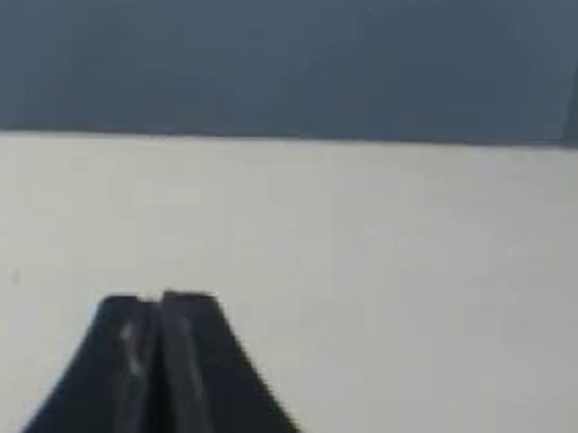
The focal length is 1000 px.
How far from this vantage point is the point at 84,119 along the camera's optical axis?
103.3 centimetres

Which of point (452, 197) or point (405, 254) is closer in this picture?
point (405, 254)

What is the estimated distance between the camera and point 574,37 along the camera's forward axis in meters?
1.079

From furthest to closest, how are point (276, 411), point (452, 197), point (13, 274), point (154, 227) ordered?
point (452, 197)
point (154, 227)
point (13, 274)
point (276, 411)

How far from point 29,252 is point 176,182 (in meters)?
0.135

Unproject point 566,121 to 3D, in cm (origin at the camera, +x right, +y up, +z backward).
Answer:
(30.0, 10.6, -114.1)

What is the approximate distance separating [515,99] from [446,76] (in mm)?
86

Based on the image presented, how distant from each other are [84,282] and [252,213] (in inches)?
5.57

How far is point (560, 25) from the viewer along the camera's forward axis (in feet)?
3.504

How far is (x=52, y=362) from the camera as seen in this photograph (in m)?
0.597

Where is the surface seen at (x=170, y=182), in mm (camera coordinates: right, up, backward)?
(-90, 25, -765)

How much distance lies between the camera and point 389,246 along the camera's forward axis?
28.34 inches

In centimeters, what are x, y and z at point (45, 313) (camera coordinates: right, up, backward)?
(-15.2, -6.1, -63.1)

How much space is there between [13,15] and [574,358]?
60.6cm

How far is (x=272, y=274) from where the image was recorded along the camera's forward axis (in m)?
0.683

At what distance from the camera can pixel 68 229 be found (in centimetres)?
70.3

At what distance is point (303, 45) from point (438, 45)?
0.462 feet

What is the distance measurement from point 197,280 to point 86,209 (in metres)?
0.113

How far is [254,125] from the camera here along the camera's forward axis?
1.068 metres

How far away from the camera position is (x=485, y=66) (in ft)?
3.536

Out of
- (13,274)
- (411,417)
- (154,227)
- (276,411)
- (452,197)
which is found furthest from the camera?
(452,197)

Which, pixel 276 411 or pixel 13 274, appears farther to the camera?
pixel 13 274

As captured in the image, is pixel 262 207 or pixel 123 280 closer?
pixel 123 280
